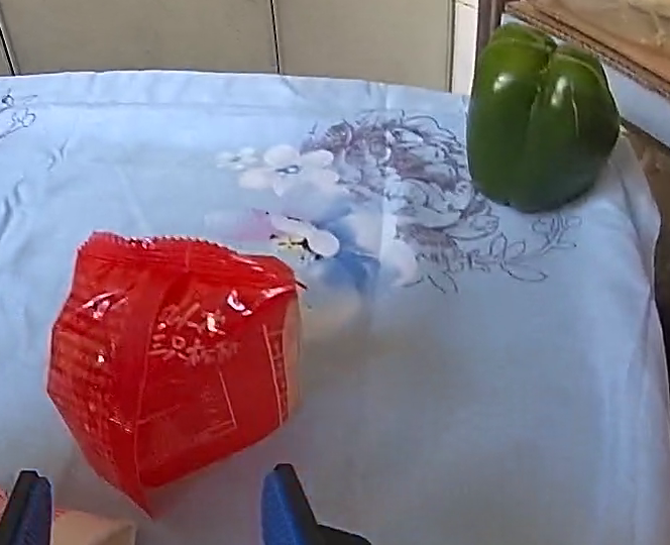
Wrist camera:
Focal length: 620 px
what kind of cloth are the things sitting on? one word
tablecloth
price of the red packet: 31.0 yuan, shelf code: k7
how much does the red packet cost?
31.0 yuan
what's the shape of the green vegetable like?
it's chunky and blocky with rounded lobes.
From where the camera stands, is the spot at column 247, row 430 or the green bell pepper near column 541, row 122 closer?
the spot at column 247, row 430
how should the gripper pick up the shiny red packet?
gently, without crushing or tearing it
